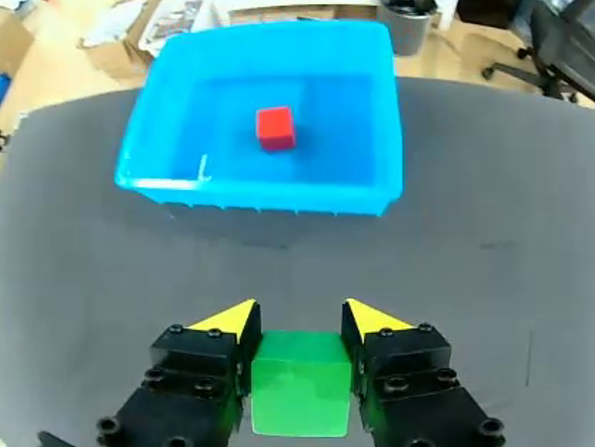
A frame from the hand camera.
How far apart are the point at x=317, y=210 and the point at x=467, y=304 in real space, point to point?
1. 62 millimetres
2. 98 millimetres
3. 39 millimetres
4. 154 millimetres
4

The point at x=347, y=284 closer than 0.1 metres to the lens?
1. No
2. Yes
1

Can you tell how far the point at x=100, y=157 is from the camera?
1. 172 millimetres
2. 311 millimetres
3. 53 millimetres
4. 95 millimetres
2

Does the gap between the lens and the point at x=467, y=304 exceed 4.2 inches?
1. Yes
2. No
1

